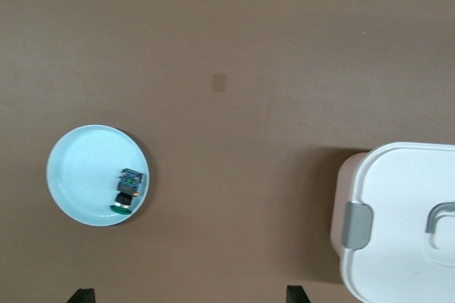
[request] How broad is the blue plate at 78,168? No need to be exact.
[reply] My estimate is 19 cm.
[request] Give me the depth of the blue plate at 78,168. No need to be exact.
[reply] Maybe 59 cm.
